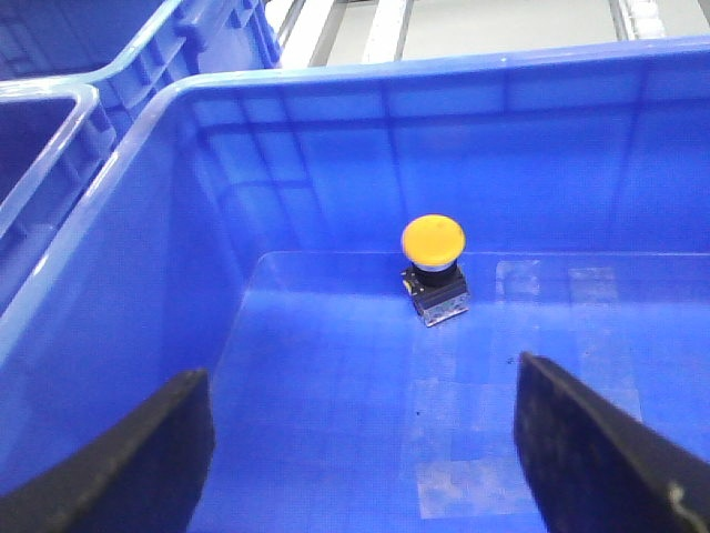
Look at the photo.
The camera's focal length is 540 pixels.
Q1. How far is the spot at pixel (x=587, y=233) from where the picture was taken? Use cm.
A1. 35.8 centimeters

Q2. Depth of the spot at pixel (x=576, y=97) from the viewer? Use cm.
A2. 28.4 centimeters

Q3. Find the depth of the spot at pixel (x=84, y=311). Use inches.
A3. 10.1 inches

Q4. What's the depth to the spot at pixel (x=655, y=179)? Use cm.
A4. 31.6 centimeters

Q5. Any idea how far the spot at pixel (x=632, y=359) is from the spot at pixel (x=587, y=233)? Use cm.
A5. 8.4 centimeters

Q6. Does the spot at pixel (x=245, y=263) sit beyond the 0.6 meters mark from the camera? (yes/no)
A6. No

